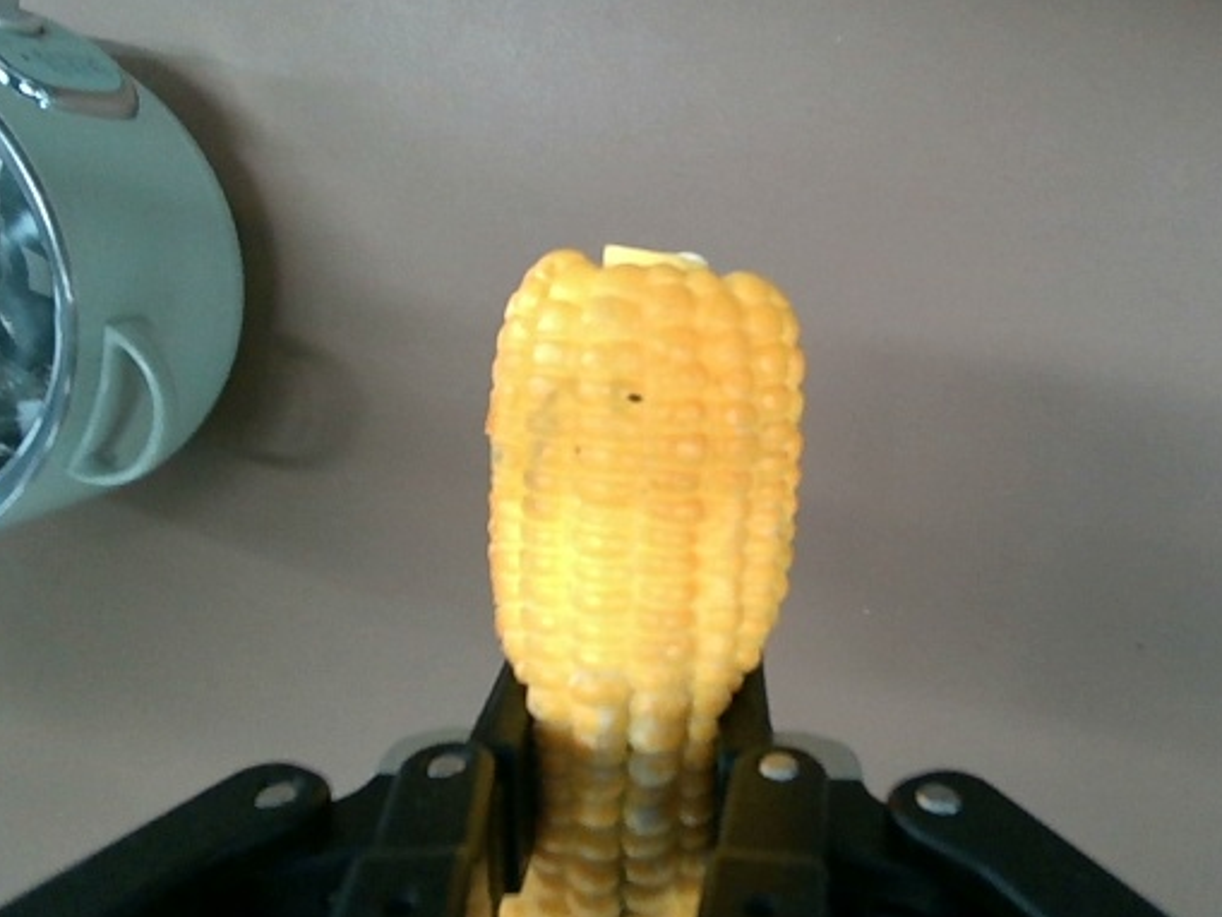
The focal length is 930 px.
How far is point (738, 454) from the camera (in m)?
0.126
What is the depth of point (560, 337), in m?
0.124
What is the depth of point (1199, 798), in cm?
48.9
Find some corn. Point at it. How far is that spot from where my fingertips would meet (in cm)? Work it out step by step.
Where the fingertips would meet: at (641, 697), depth ≈ 16.4 cm
Corn: at (644, 409), depth ≈ 12.3 cm
Forward = object depth - fingertip depth = 12.3 - 16.4 = -4.1 cm
Right of the fingertips ≈ 0.3 cm
Down from the fingertips ≈ -5.3 cm
Straight-line distance = sqrt(forward^2 + right^2 + down^2) = sqrt((-4.1)^2 + 0.3^2 + (-5.3)^2) = 6.7 cm
